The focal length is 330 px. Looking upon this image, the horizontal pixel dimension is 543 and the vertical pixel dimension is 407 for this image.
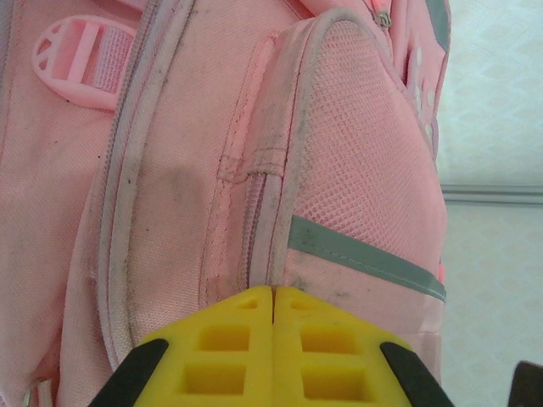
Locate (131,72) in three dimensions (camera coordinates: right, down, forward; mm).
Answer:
(-40, -37, 94)

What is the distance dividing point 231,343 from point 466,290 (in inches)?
28.43

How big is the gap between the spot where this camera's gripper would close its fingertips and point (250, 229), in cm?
2.3

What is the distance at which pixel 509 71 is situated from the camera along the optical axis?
0.42 m

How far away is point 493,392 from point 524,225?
0.32m

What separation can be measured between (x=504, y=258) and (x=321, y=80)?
713mm

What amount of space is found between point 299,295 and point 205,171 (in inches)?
2.03

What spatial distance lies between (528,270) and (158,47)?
75.4 cm

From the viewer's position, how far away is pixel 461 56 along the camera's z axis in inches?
16.71

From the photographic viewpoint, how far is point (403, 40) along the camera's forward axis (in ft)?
0.69

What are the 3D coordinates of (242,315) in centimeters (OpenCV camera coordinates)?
(-0.6, 2.5, 7.4)

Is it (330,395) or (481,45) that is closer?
(330,395)

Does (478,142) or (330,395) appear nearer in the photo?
(330,395)

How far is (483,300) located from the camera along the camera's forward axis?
2.081 ft

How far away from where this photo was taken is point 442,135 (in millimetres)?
579

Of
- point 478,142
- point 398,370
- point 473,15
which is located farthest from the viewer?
point 478,142

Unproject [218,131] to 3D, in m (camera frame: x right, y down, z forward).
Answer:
(-0.018, -0.024, 0.112)

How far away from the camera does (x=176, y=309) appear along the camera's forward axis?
0.11 metres

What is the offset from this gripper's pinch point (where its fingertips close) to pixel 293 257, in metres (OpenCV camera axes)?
(0.006, -0.012, 0.009)

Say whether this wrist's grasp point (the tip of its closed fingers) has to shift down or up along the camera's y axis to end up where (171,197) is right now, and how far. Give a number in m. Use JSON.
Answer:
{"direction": "up", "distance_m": 0.031}

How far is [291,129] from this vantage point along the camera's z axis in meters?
0.10

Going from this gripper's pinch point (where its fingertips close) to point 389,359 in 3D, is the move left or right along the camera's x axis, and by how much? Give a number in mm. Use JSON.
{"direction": "right", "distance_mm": 20}

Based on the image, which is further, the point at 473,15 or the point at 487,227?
the point at 487,227

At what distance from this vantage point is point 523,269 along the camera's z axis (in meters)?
0.62

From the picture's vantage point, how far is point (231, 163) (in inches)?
4.42

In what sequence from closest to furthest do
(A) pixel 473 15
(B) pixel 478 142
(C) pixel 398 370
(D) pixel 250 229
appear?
1. (C) pixel 398 370
2. (D) pixel 250 229
3. (A) pixel 473 15
4. (B) pixel 478 142
